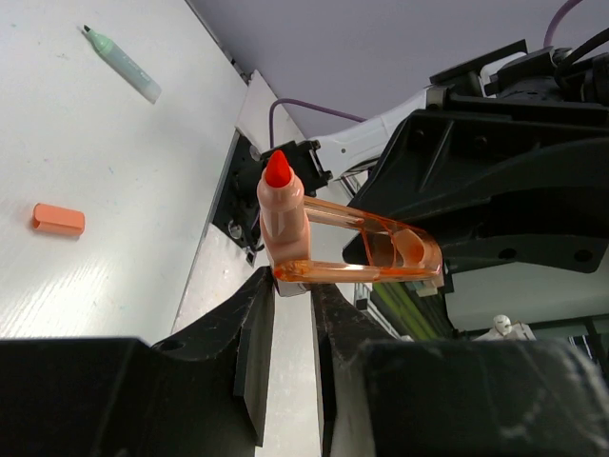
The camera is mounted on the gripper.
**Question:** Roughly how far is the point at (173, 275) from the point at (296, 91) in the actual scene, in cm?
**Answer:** 50.8 centimetres

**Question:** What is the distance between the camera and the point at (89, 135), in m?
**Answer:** 0.387 metres

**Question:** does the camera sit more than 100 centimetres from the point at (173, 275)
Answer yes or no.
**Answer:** No

